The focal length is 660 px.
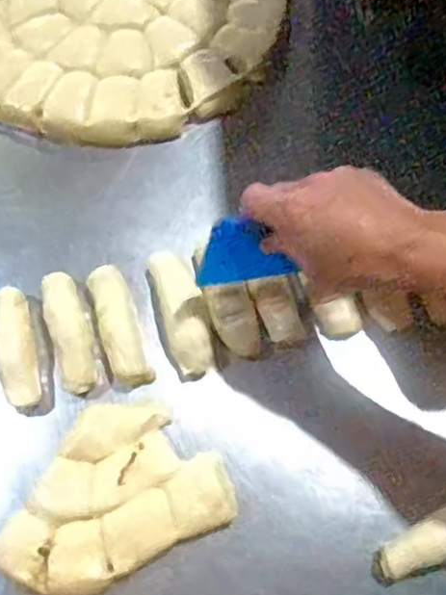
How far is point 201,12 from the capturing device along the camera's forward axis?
650 mm

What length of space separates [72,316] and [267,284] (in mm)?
163

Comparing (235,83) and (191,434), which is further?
(235,83)

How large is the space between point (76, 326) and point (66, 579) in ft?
0.65

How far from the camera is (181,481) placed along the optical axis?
19.55 inches

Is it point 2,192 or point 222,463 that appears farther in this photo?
point 2,192

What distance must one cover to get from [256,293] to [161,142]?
0.559 ft

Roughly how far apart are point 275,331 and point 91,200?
205mm

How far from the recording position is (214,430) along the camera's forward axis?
53.0 centimetres

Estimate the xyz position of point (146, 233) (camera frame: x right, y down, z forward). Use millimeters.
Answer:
(-68, -55, 590)

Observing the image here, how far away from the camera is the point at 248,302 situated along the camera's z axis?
1.808 feet

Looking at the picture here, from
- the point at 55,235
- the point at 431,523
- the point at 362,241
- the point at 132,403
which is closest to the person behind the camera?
the point at 362,241

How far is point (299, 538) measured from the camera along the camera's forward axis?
1.658ft

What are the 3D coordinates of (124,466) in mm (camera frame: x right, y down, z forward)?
(-77, 132, 500)

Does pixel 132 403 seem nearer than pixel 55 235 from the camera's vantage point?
Yes

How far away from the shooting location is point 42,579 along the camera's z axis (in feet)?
1.54

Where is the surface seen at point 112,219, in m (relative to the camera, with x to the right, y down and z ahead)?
(-0.099, -0.069, 0.594)

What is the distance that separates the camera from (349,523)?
50.9 cm

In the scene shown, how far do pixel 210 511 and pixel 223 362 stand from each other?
12.3 cm

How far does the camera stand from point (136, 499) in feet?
1.61

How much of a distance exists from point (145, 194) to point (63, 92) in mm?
122

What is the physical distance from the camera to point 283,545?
50.4cm

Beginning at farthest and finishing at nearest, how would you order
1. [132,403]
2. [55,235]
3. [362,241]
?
1. [55,235]
2. [132,403]
3. [362,241]
